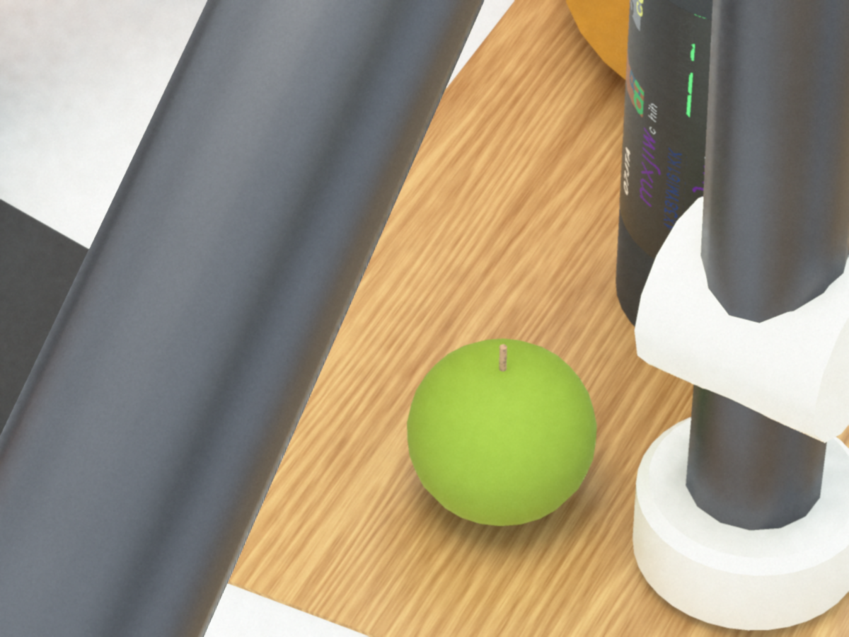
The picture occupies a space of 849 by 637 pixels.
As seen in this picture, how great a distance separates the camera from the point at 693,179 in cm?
104.5

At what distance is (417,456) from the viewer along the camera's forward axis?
1.02 metres

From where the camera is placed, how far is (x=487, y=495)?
1008 mm

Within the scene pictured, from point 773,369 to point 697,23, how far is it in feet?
0.45

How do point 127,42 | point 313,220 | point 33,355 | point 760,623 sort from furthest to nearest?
point 127,42, point 33,355, point 760,623, point 313,220

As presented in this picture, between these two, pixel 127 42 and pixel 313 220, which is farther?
pixel 127 42

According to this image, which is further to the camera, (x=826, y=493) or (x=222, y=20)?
(x=826, y=493)

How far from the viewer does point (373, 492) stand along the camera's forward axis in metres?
1.05

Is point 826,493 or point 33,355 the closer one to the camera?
point 826,493

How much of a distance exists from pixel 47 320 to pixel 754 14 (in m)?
0.36

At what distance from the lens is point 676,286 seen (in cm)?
94.0

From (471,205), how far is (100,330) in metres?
0.67

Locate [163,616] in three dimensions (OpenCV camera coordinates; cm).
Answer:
(-4.3, 4.9, 49.5)

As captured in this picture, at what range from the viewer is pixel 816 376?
92.0 cm

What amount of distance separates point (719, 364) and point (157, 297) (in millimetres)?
455

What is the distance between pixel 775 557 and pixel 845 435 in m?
0.10

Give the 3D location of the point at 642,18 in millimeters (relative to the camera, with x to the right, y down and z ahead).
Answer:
(74, -102, 1025)

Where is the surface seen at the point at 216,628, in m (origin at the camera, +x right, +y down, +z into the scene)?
(-0.070, 0.104, 1.010)

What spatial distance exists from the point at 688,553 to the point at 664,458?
41mm

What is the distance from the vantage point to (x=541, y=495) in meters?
1.01

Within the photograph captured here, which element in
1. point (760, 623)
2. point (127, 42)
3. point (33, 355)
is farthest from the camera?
point (127, 42)

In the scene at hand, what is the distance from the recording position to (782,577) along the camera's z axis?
984 mm

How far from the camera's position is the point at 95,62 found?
1.24 m
